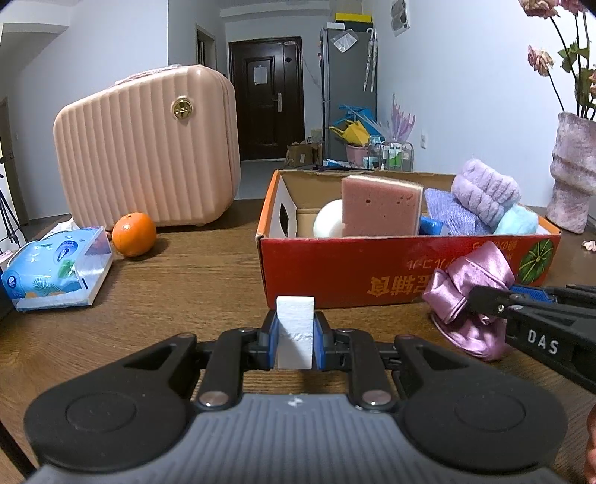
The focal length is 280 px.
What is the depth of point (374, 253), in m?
0.21
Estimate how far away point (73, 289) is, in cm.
21.9
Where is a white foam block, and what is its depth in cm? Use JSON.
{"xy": [295, 328], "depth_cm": 14.3}
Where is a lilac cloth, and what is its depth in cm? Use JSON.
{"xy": [451, 212], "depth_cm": 26.8}
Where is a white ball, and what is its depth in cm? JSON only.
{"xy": [330, 220], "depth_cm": 28.8}
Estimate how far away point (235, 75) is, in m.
3.80
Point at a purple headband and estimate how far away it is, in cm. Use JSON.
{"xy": [484, 190], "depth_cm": 23.9}
